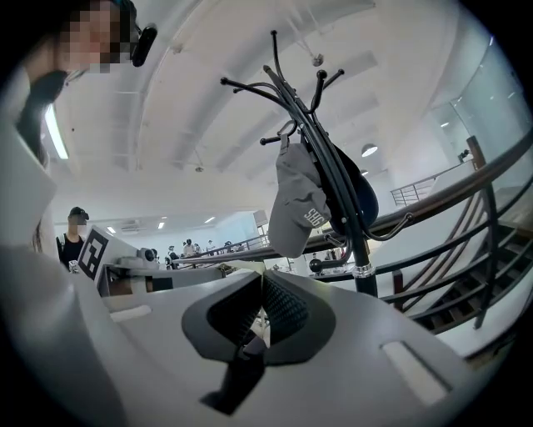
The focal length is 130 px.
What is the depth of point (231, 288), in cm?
7.5
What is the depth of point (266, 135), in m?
3.278
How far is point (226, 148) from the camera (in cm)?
329.4
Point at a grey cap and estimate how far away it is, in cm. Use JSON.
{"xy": [301, 209], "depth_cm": 23.8}
